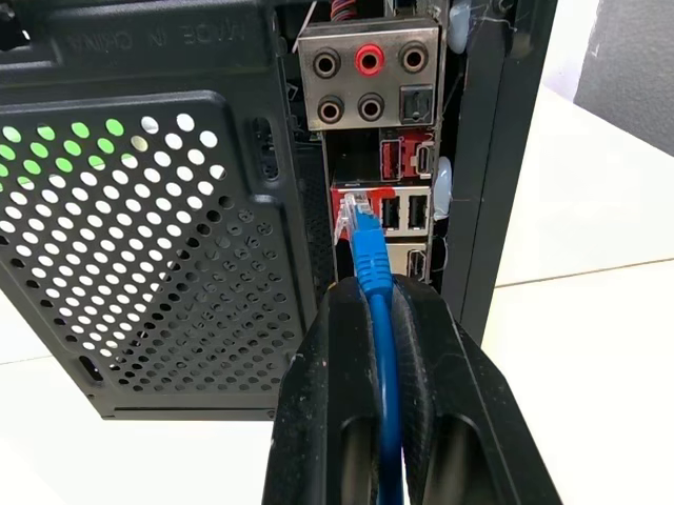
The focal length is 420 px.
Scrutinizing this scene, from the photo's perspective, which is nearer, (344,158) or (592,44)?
(344,158)

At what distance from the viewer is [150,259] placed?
0.150 m

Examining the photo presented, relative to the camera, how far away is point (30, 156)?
125 mm

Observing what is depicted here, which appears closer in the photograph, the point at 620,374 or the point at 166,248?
the point at 166,248

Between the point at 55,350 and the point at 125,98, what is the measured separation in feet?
0.423

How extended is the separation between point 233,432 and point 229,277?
0.098m

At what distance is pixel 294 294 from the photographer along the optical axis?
161 millimetres

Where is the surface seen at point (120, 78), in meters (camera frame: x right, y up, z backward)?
(-0.057, 0.047, -0.111)

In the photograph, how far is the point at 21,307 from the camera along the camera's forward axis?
0.548ft

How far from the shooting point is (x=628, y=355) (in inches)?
8.98

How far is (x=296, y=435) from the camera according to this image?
0.058 metres

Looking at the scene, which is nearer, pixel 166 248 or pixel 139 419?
pixel 166 248

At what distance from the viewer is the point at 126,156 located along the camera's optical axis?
124 millimetres

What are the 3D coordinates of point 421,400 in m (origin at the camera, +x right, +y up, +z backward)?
(0.014, -0.023, -0.063)

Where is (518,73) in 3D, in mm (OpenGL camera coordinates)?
(50, 48, -110)

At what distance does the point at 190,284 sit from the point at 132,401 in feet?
0.298

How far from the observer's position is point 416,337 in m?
0.069

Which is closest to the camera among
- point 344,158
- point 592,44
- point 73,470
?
point 344,158

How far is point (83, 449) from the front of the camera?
0.205 meters

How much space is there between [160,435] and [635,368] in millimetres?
252

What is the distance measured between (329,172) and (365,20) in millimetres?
43

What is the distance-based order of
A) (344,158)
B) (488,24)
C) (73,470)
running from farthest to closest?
(73,470)
(344,158)
(488,24)

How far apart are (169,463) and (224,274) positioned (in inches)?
4.31
